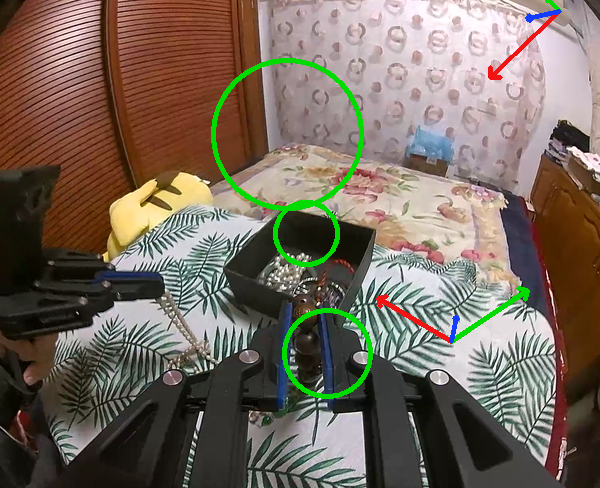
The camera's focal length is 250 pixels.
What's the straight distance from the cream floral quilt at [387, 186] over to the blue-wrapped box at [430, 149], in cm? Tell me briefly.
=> My estimate is 90.0 centimetres.
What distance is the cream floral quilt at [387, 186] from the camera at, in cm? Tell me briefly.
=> 109.9 centimetres from the camera.
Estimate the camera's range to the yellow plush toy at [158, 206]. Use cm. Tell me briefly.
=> The yellow plush toy at [158, 206] sits about 66.2 centimetres away.
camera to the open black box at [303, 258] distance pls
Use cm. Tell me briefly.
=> Depth: 30.8 centimetres.
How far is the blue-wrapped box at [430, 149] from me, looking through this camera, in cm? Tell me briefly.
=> It's about 161.8 centimetres away.
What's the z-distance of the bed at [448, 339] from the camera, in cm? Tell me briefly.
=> 21.9 centimetres from the camera.
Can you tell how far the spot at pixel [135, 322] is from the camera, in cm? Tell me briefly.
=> Somewhere near 26.2 centimetres.
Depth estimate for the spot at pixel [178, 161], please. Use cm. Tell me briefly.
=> That's 95.4 centimetres.
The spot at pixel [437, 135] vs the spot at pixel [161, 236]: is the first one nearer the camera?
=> No.
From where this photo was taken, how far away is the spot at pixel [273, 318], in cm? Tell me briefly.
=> About 26.4 centimetres.
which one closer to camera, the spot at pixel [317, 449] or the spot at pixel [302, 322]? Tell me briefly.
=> the spot at pixel [302, 322]
